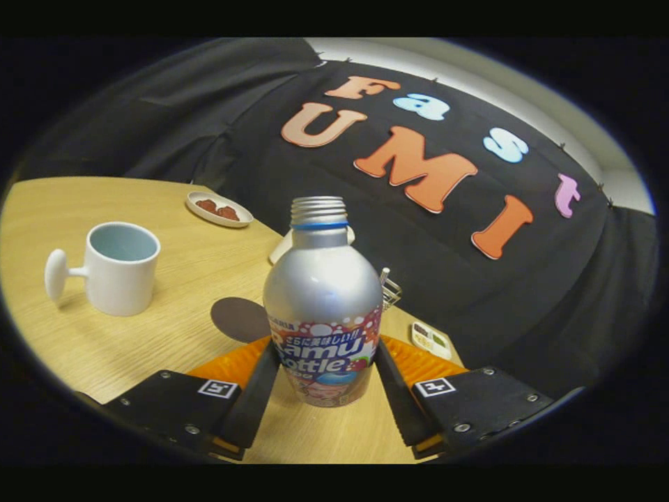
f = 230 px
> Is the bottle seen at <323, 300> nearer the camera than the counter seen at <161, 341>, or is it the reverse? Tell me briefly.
The bottle, it seems.
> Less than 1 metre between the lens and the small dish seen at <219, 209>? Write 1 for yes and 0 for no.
1
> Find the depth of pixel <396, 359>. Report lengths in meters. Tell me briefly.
Roughly 0.110 metres from the viewpoint.
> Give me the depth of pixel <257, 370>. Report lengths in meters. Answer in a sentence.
Its depth is about 0.095 metres.
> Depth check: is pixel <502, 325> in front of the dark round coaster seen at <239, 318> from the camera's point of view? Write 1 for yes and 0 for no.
0
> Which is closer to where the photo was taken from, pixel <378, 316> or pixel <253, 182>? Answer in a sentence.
Pixel <378, 316> is in front.
